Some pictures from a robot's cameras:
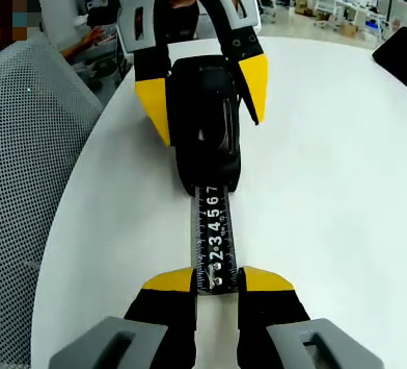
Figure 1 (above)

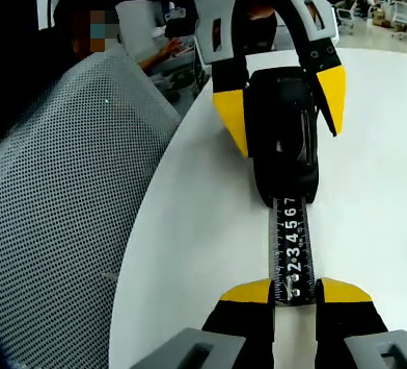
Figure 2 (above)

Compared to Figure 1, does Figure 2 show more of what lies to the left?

yes

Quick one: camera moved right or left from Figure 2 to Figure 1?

right

